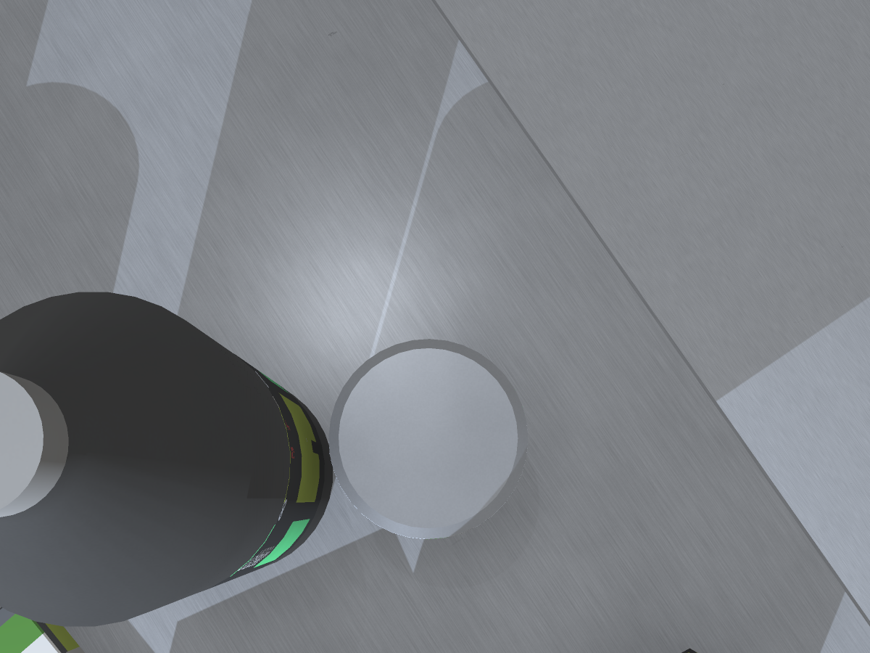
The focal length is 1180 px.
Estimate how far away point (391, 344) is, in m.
0.548
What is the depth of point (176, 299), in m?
0.552
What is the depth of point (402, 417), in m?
0.434
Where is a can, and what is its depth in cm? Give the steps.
Location: (428, 439)
Opposite edges: (357, 368), (498, 510)
Span in the image = √((498 - 357)² + (510 - 368)²) = 200 px
Physical span ≈ 7.4 cm
Depth = focal length × physical span / span in the image = 1180 × 7.4 / 200 = 43.7 cm
